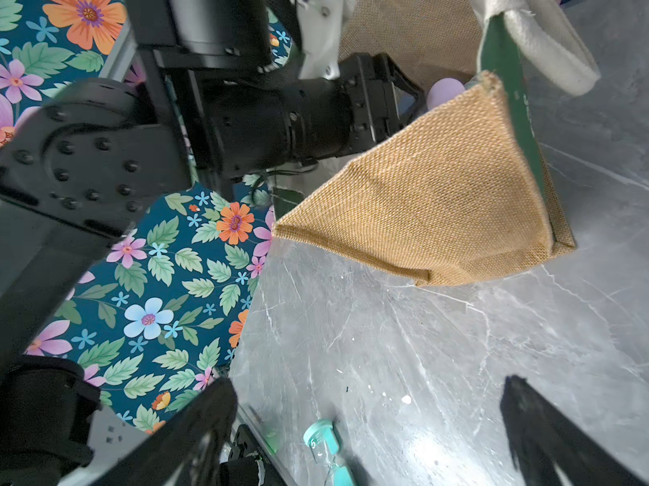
Q1. How much should the claw move across and up or down to aim at the canvas bag at x=441, y=208?
A1. Right: 6.1 cm, up: 1.4 cm

